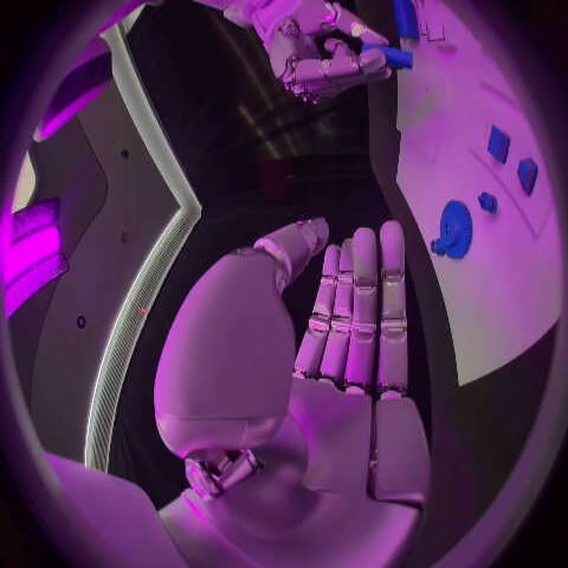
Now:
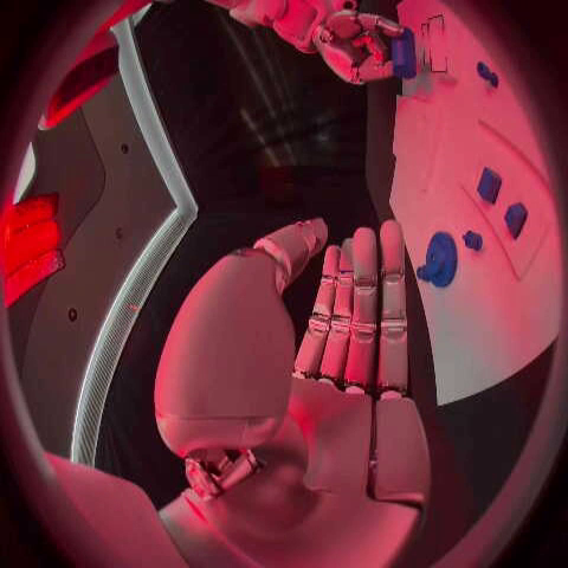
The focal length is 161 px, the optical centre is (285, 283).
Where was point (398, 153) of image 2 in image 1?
[402, 128]
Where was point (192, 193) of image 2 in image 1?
[195, 193]
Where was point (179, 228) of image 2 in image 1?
[183, 229]
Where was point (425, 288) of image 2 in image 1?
[440, 262]
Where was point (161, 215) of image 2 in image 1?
[165, 217]
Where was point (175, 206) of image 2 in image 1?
[179, 207]
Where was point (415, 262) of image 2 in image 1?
[428, 236]
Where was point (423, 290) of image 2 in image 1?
[437, 265]
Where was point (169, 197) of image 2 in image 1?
[172, 198]
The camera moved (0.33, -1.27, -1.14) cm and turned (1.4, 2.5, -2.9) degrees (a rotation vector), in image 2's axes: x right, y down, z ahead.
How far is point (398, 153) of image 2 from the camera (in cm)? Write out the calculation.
In image 1: (402, 128)
Lens distortion: too large to triangulate
Depth by eye ~ 20.3 cm
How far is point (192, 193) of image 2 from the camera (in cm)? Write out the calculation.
In image 1: (195, 193)
Lens distortion: too large to triangulate
Depth by eye ~ 129.6 cm
